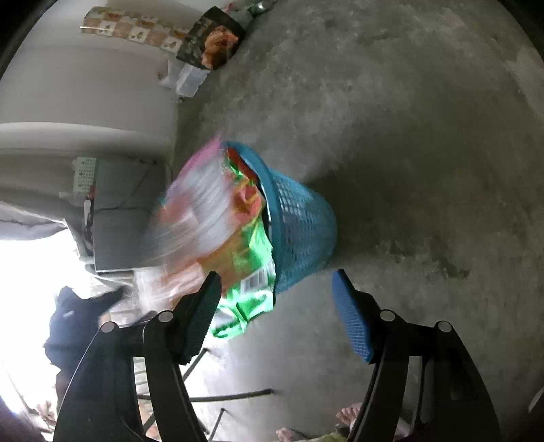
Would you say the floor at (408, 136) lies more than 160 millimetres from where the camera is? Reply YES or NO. YES
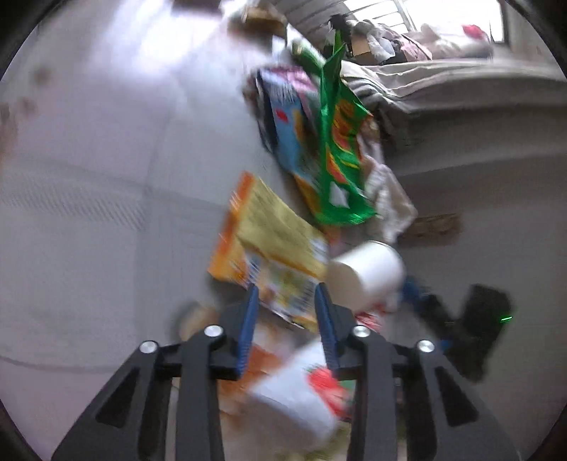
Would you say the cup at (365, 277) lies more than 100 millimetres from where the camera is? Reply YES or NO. YES
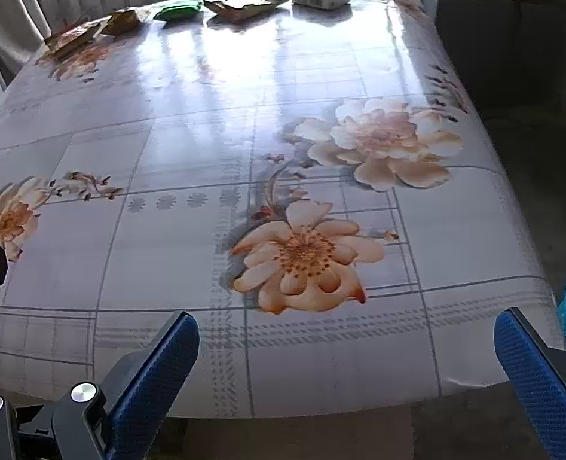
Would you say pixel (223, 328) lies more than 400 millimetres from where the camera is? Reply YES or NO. NO
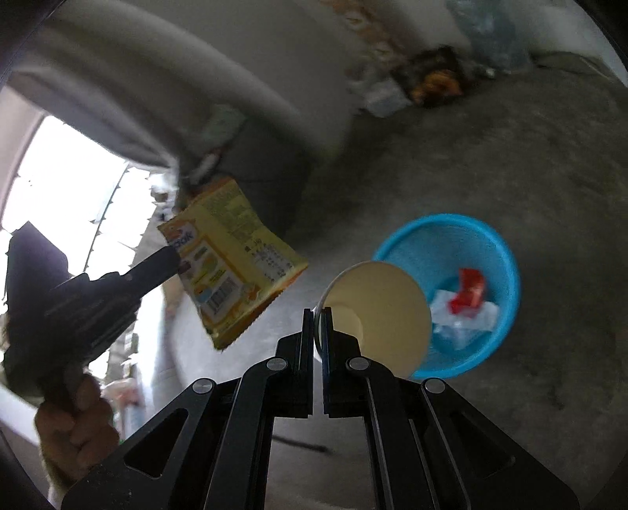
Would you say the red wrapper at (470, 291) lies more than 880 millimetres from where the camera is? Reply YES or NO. NO
